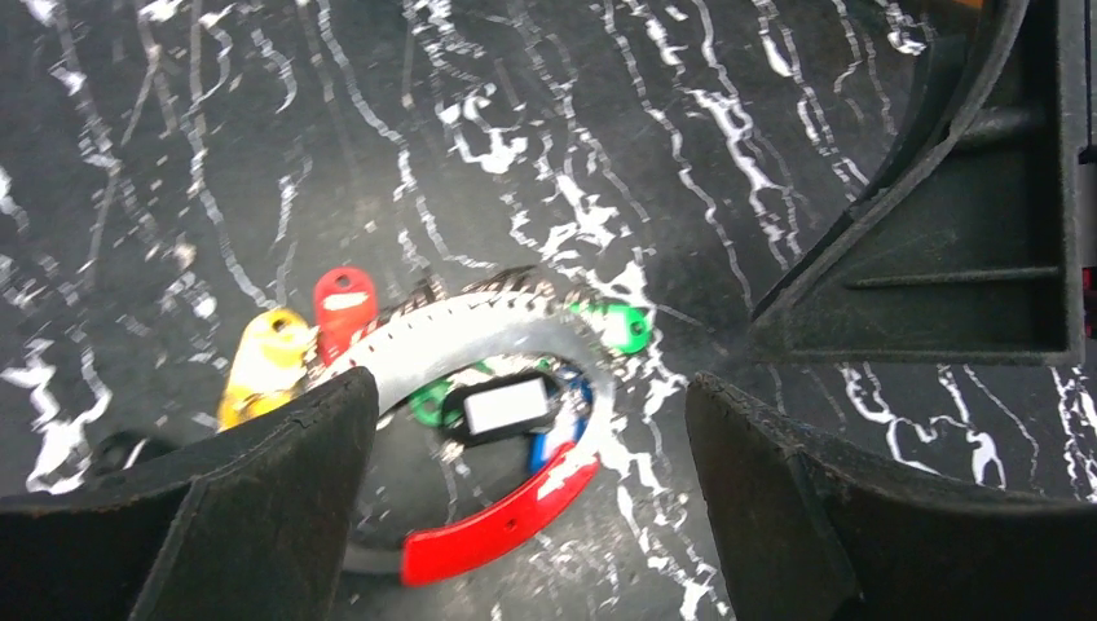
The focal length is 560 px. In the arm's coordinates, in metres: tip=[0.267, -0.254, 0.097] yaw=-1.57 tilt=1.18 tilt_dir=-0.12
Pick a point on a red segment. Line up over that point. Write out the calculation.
Red segment: pixel (446, 550)
Spot straight below the gripper: (482, 411)
Offset right in the picture ≈ -0.012 m
Offset up in the picture ≈ -0.050 m
Picture right, in the arm's axes = (cos(yaw), sin(yaw)) = (cos(-1.57), sin(-1.57)) = (0.001, -1.000)
Picture up, in the arm's axes = (-sin(yaw), cos(yaw)) = (1.000, 0.001)
Move = offset right · picture right + offset up · picture up = -0.012 · (0.001, -1.000) + (-0.050) · (1.000, 0.001) = (-0.050, 0.012) m
Goal = tip + move = (0.267, -0.254) + (-0.050, 0.012) = (0.217, -0.242) m
Distance to move = √((-0.050)² + 0.012²) = 0.051 m
Lined up before the move (within 0.02 m)? 0.051 ≥ 0.02, so no
